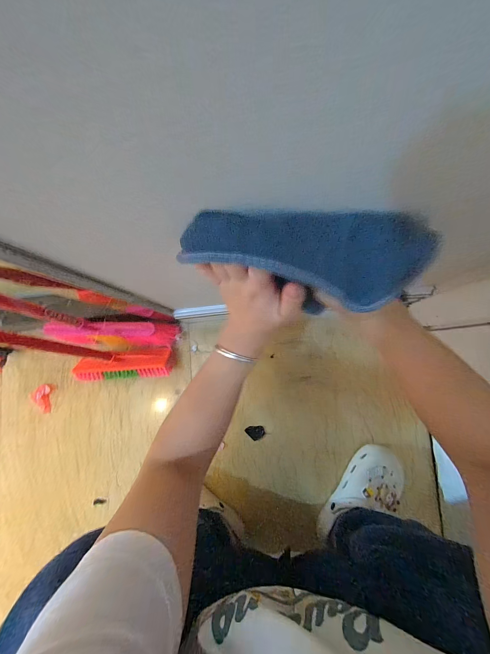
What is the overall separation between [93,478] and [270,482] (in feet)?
1.519

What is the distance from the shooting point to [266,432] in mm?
591

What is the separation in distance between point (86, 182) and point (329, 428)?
2.538ft

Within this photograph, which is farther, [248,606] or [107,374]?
[107,374]

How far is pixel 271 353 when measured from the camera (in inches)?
23.54

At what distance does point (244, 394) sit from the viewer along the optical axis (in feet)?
1.949

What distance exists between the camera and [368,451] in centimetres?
53.0

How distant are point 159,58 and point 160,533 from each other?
0.803 metres

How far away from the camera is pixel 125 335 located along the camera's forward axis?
0.592 meters

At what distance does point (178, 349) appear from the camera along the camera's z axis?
25.04 inches

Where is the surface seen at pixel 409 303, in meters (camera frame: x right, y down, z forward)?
(0.380, -0.055, 0.552)

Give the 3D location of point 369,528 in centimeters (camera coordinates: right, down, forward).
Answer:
(19.8, 32.0, 38.1)

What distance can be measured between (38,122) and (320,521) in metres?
0.934

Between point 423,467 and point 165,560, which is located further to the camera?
point 423,467

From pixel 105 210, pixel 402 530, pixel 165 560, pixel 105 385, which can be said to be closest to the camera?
pixel 165 560

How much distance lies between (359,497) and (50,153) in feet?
2.919

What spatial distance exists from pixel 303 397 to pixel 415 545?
30.4cm

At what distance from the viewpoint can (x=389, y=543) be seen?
34.9 centimetres

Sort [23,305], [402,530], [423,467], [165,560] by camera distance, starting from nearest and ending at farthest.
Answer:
[165,560], [402,530], [23,305], [423,467]

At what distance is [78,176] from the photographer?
19.50 inches

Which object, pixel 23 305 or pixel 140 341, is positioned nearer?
pixel 23 305

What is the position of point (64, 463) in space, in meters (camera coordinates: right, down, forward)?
(-0.489, 0.371, 0.650)

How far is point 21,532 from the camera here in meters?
0.642
